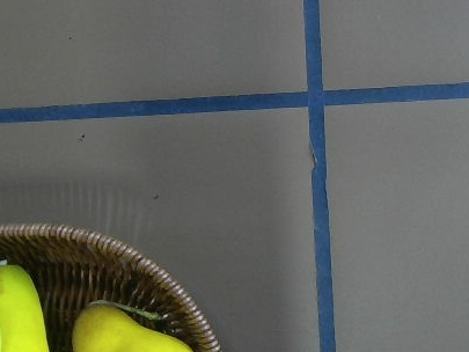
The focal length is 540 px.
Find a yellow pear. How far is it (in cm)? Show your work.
Location: (117, 351)
Opposite edges: (73, 343), (184, 343)
Size in pixels = 184 - 73 = 111 px
True size: about 6.4 cm
Distance = focal length * true size / size in pixels = 540 * 6.4 / 111 = 31.1 cm
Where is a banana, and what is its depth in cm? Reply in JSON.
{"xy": [6, 284], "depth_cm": 31.2}
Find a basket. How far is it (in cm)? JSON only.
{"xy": [79, 266], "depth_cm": 34.2}
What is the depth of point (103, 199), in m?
0.358
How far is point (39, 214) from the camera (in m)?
0.361
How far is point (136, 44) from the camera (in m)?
0.358
